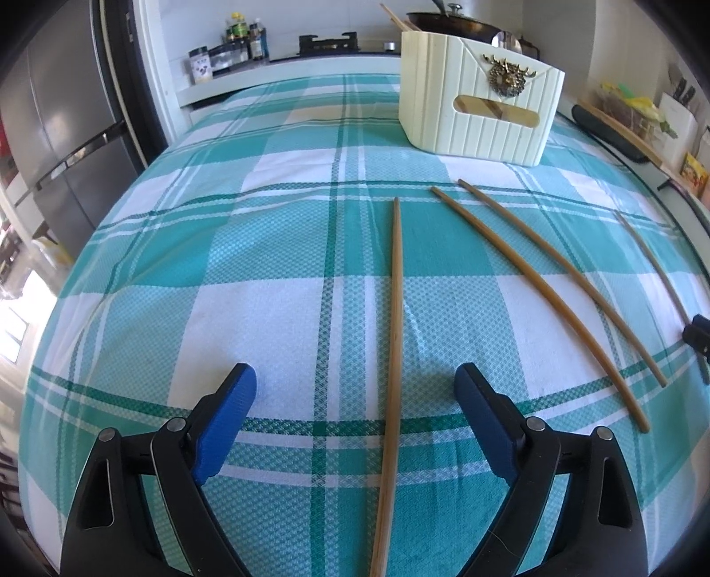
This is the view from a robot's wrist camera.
Q: Depth estimate for the cream utensil holder located at (479, 97), please. [centimetres] Return JSON.
A: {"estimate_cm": 18.1}
Q: Give me the depth of the teal checked tablecloth located at (275, 248). [centimetres] Return JSON.
A: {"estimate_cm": 16.2}
Q: Depth estimate for pixel (276, 318), please. [centimetres] Return JSON.
A: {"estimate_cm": 13.3}
Q: Could you estimate how far pixel (416, 355) is from the camera (centimetres)? Return JSON.
A: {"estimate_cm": 12.0}
